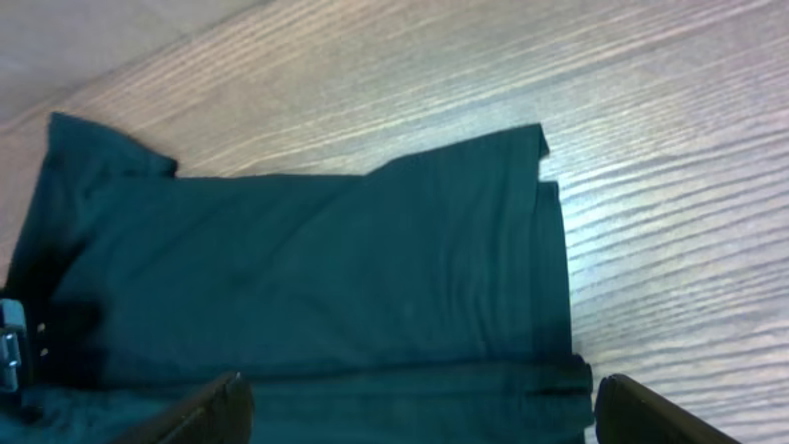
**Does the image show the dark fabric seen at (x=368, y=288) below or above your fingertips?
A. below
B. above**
B

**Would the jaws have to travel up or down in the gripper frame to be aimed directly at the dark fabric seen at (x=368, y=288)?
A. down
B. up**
A

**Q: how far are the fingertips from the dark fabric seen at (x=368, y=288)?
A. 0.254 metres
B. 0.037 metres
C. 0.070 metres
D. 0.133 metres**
A

